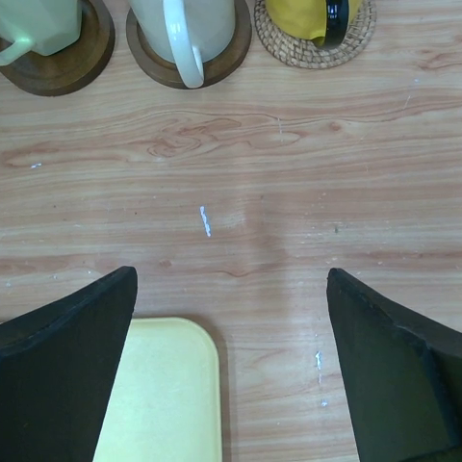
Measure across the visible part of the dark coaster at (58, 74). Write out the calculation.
Physical span ≈ 9.8 cm
Edge pixels: (25, 90), (112, 20)
Apparent span = √((112 - 25)² + (90 - 20)²) = 112 px
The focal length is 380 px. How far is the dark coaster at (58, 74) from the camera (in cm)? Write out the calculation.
Distance = focal length × physical span / apparent span = 380 × 9.8 / 112 = 33.3 cm
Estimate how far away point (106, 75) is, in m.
0.331
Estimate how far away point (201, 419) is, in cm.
28.5
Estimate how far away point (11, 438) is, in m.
0.072
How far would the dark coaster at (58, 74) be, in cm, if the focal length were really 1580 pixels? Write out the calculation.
Distance = focal length × physical span / apparent span = 1580 × 9.8 / 112 = 138.3 cm
